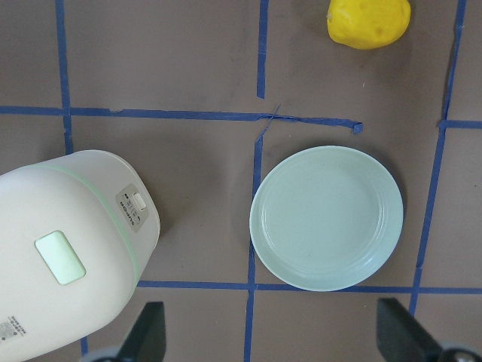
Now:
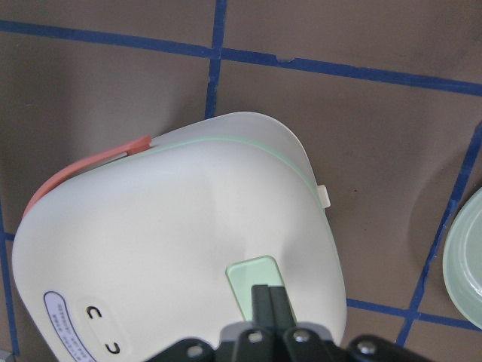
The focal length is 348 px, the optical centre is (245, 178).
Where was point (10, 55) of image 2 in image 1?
out of view
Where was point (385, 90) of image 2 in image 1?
[189, 124]
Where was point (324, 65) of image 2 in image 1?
[143, 111]
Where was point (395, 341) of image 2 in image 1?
[245, 310]
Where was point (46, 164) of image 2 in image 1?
out of view
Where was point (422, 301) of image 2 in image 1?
[256, 274]
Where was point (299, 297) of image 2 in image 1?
[84, 254]
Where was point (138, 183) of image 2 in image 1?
out of view
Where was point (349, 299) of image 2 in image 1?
[200, 282]
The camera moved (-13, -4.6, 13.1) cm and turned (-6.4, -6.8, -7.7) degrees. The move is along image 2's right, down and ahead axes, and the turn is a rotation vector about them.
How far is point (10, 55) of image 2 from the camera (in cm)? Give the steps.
In image 1: out of view, so can't triangulate
Estimated depth ≈ 34.3 cm
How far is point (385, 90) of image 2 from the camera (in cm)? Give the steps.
In image 1: (189, 124)
Lens distortion: small
With the camera's turn undone = (189, 124) rotated by (6.4, 6.8, 7.7) degrees = (240, 80)
Parallax in x = 240 - 385 = -145 px
Pixels from centre = 240 - 245 = -5 px
Depth = (focal length · move right - pixels from centre · move ahead) / parallax = (348 · (-13) - (-5) · 13.1) / (-145) = (-4524 - (-65.5)) / (-145) = -4458.5 / (-145) = 30.7 cm
